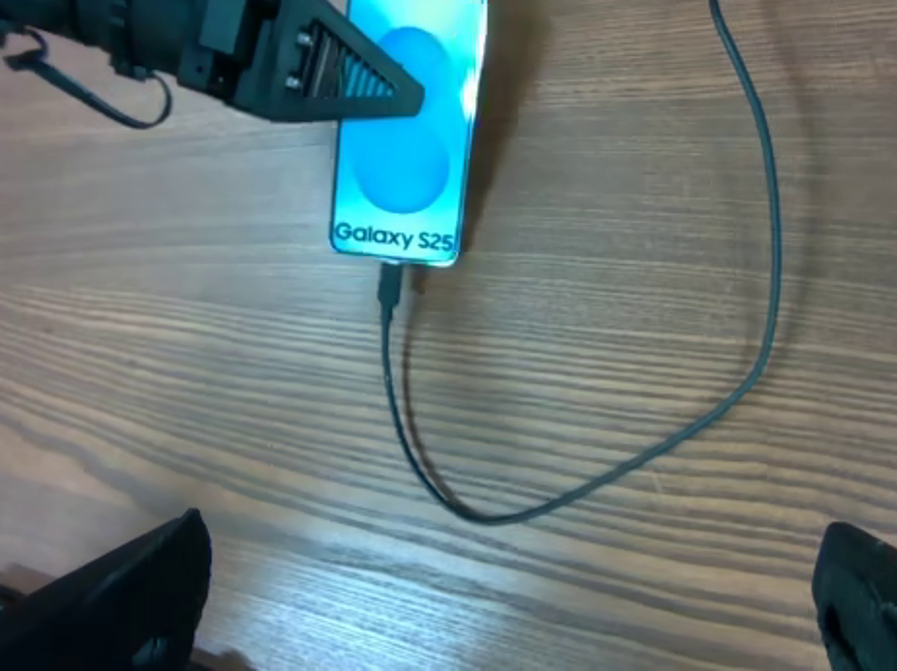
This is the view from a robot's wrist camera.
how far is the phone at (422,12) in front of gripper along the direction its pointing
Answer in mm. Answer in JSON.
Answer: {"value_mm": 276}
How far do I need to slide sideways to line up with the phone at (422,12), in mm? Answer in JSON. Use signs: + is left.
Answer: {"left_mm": 47}
